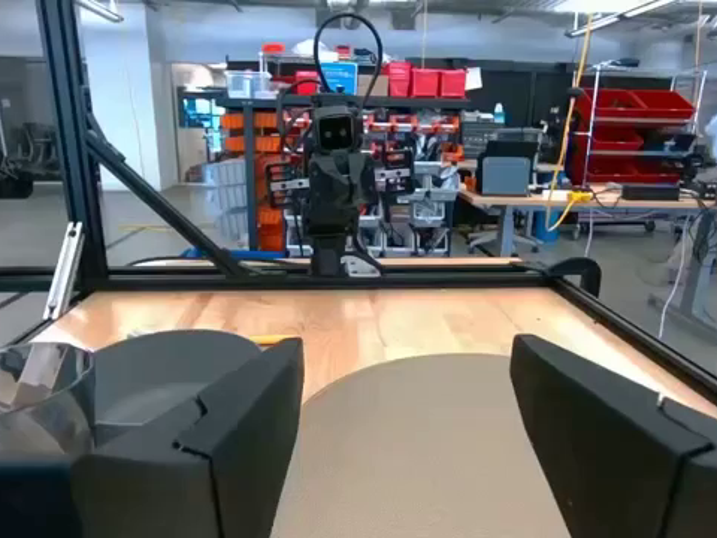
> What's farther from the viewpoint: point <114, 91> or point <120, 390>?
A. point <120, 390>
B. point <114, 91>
B
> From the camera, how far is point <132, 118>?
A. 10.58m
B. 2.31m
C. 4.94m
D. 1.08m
C
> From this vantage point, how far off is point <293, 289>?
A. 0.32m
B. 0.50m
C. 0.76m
C
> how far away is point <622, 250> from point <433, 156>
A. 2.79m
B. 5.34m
A
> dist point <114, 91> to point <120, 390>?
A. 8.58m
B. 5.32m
B
